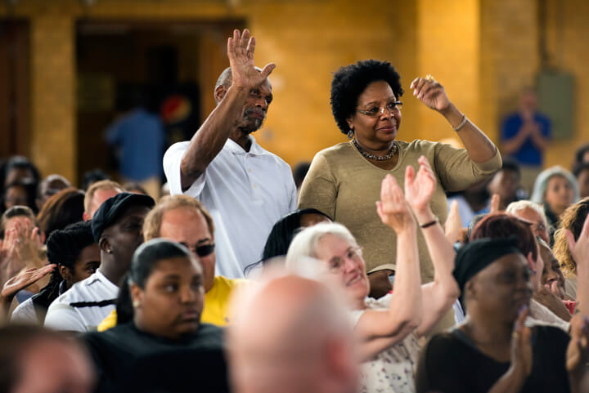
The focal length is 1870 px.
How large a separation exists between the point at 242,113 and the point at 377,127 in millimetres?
539

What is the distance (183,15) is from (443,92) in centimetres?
1453

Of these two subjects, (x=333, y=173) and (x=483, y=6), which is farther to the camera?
(x=483, y=6)

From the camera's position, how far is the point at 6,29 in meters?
20.9

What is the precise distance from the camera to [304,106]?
21804 millimetres

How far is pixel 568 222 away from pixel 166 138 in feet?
56.6

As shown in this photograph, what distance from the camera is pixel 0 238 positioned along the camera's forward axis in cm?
976

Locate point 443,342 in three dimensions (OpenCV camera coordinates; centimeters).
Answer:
(41, 40, 513)

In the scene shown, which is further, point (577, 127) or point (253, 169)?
point (577, 127)

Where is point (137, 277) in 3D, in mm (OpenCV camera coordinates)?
(-427, 221, 5088)

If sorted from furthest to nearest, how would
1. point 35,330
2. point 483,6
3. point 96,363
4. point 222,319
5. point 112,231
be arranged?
1. point 483,6
2. point 112,231
3. point 222,319
4. point 96,363
5. point 35,330

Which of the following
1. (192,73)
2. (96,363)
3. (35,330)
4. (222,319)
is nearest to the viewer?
(35,330)

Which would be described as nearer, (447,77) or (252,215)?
(252,215)

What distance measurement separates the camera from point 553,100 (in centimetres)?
2050

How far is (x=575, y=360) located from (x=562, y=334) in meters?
0.13

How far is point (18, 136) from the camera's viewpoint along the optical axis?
832 inches

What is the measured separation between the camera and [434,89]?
6912mm

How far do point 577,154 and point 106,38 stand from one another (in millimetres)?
13365

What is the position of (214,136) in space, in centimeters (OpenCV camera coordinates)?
(-29, -22, 673)

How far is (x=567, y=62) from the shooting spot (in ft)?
69.3

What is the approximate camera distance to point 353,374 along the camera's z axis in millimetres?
2827

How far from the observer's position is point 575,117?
2108cm

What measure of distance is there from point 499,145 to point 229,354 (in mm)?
15591
